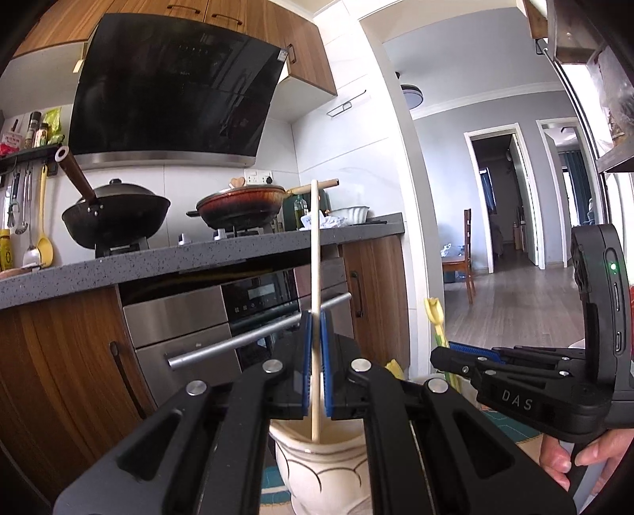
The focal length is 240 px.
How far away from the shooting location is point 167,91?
0.645 meters

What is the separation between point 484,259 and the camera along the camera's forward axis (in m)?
2.893

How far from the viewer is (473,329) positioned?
145.1 cm

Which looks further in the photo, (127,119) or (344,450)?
(127,119)

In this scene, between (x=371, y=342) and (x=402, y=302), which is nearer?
(x=371, y=342)

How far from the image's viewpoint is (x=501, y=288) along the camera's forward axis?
6.821 ft

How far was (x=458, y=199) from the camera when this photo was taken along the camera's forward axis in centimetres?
298.7

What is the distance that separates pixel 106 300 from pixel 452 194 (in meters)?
3.748

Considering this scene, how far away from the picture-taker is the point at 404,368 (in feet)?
3.418

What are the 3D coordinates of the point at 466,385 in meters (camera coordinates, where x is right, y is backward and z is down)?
(0.128, -0.154, 0.105)

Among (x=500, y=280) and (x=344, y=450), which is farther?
(x=500, y=280)

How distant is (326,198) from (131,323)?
1096mm

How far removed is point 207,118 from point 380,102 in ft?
2.607

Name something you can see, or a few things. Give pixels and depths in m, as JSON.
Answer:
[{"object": "chopstick", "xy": [315, 277], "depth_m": 0.145}]

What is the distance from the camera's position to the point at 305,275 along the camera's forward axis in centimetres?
61.9

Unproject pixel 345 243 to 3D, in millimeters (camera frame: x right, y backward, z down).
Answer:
(96, -747, -50)

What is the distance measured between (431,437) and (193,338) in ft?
1.458

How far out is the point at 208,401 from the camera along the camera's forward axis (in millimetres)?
63
